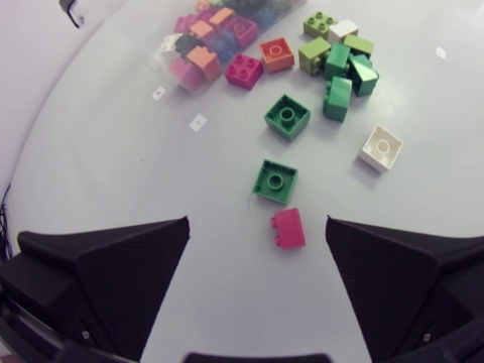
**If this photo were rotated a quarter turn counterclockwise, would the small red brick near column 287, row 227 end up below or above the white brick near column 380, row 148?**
Below.

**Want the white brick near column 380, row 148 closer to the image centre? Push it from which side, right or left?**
Right.

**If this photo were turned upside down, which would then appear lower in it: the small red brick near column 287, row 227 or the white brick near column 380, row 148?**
The white brick.

